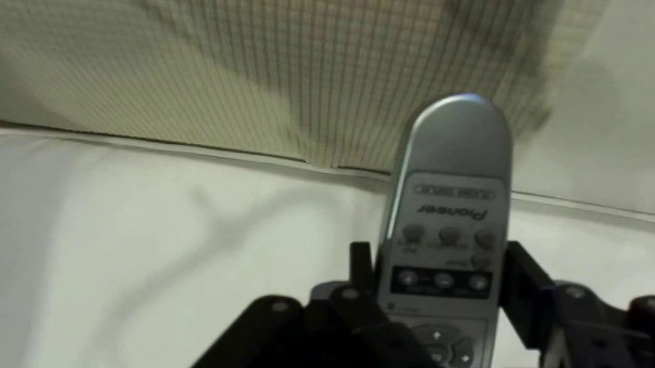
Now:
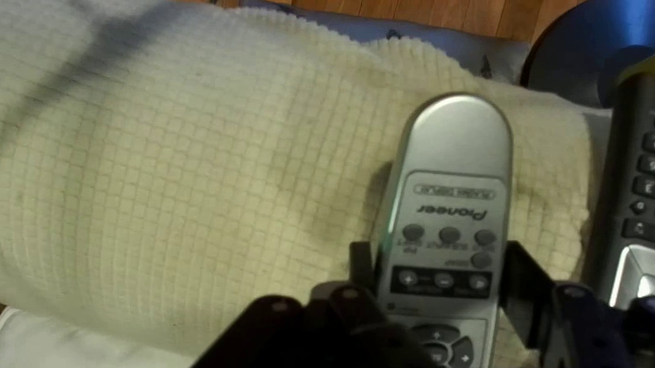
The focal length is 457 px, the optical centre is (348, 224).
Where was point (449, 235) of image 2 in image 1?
moved
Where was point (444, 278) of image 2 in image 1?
moved
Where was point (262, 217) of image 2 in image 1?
out of view
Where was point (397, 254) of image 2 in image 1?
moved
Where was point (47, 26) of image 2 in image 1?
out of view
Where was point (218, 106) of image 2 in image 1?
out of view
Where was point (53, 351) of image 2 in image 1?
[28, 166]
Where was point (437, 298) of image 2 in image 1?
moved
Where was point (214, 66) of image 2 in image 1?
out of view
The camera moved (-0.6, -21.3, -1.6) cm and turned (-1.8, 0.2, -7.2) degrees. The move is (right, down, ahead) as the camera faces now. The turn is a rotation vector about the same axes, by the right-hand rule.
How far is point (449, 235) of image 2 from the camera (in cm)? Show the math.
Match in image 1: it moved, so can't triangulate
Estimated depth ≈ 16.1 cm
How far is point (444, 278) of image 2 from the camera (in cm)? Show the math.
Match in image 1: it moved, so can't triangulate
Estimated depth ≈ 16.2 cm
